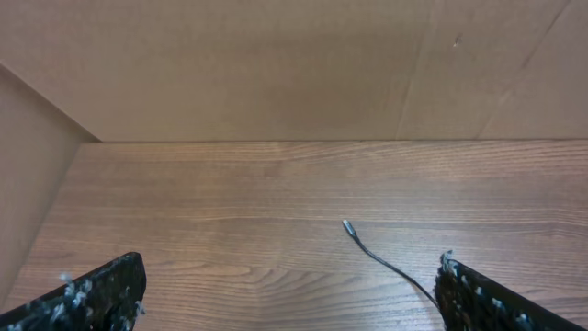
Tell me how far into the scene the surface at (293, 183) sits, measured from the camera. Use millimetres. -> That's 579 mm.
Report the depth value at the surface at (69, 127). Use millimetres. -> Around 693 mm.
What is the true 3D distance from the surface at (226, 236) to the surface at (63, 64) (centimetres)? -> It's about 40.1 cm.
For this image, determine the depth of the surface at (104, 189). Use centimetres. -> 64.7 cm or so.
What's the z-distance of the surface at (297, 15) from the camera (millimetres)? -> The camera is 369 mm from the surface at (297, 15).
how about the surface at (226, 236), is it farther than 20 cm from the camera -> yes
